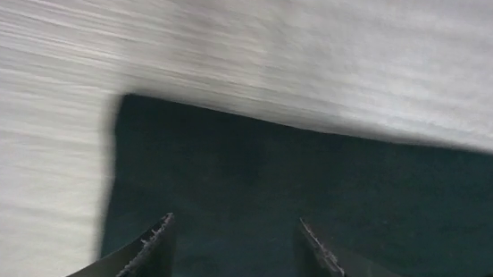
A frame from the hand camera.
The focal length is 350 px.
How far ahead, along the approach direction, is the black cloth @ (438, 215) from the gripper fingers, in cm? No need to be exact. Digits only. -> 3
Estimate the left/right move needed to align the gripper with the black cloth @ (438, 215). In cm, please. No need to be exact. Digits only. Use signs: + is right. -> 12
